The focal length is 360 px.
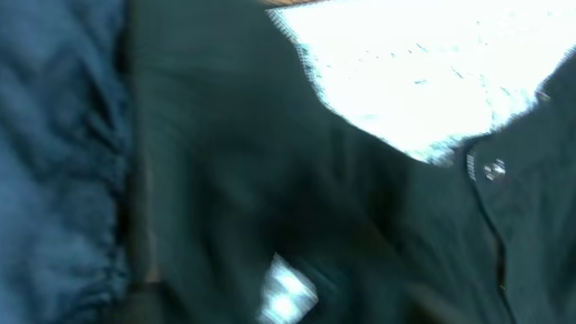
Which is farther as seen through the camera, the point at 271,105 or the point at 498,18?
the point at 498,18

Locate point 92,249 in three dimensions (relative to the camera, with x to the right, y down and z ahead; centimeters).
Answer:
(-7.4, 3.3, 13.4)

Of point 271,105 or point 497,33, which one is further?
point 497,33

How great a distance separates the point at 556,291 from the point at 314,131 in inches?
7.29

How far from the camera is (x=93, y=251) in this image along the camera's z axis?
0.135 m

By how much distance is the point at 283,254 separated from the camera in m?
0.177

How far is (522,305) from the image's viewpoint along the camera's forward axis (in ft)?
0.705

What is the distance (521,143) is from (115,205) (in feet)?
0.716

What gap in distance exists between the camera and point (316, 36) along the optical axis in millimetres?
178

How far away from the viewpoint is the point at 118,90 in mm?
151

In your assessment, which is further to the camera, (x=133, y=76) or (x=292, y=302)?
(x=292, y=302)

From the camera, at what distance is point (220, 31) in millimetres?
168

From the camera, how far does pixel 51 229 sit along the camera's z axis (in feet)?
0.391

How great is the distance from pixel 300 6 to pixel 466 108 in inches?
4.17

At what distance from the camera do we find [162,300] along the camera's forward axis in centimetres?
16.2

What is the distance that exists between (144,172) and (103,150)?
21 mm

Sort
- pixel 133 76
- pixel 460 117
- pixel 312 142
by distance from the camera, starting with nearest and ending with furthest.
pixel 133 76 < pixel 312 142 < pixel 460 117

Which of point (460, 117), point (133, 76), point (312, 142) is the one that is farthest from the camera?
point (460, 117)

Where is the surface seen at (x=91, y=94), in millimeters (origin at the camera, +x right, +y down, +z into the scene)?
(-77, -26, 139)

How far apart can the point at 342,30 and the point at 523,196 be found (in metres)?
0.146

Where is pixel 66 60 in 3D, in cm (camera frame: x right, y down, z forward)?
(-8.2, -3.7, 13.1)

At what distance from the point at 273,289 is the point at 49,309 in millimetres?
95

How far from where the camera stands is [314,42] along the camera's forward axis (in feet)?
0.583
